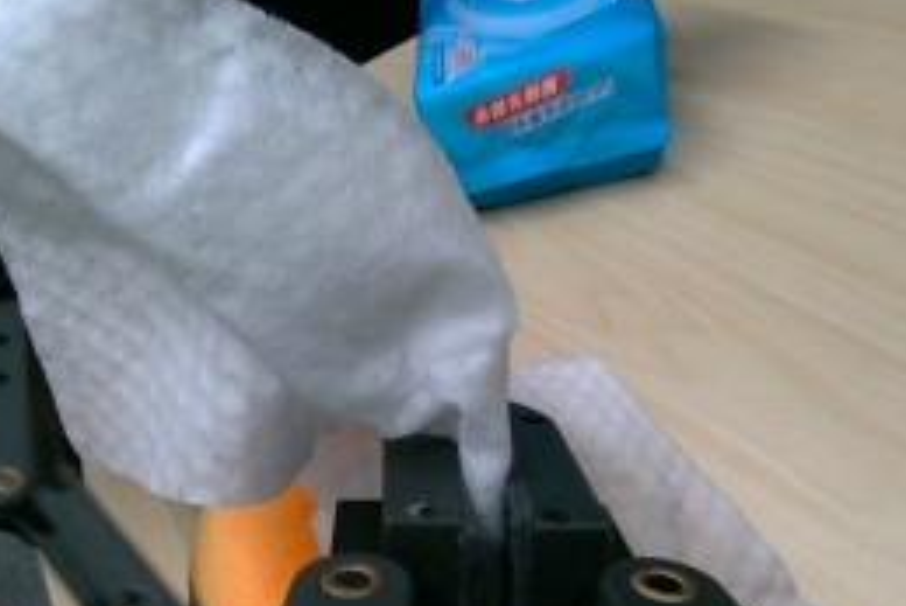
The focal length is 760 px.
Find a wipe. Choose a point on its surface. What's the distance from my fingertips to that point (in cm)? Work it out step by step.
Where the fingertips would meet: pixel (448, 447), depth ≈ 11.2 cm
Wipe: pixel (250, 257), depth ≈ 8.0 cm
Forward = object depth - fingertip depth = 8.0 - 11.2 = -3.2 cm
Right of the fingertips ≈ -2.3 cm
Down from the fingertips ≈ -2.2 cm
Straight-line distance = sqrt(forward^2 + right^2 + down^2) = sqrt((-3.2)^2 + (-2.3)^2 + (-2.2)^2) = 4.5 cm
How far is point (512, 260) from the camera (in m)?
0.350
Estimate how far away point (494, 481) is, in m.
0.089
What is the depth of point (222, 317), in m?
0.084
